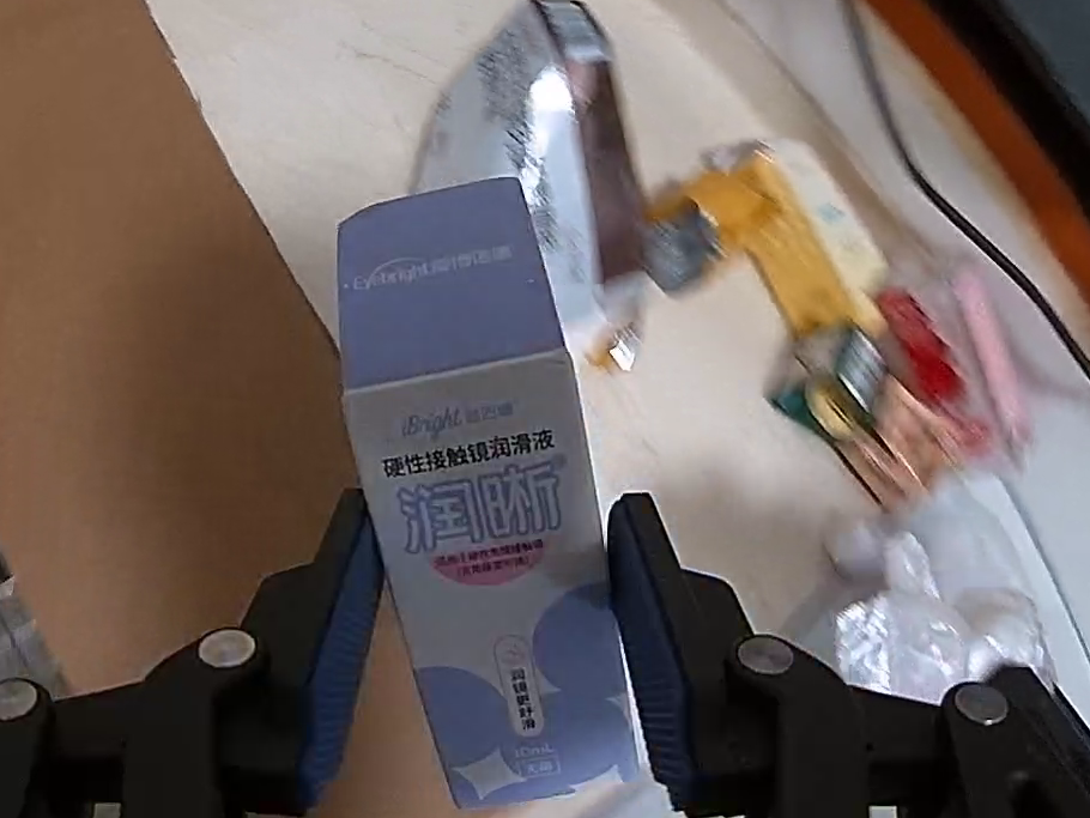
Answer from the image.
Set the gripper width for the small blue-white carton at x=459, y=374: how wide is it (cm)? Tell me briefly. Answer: Just about 3.2cm.
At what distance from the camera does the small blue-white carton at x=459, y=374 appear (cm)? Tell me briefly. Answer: Approximately 10.1cm.
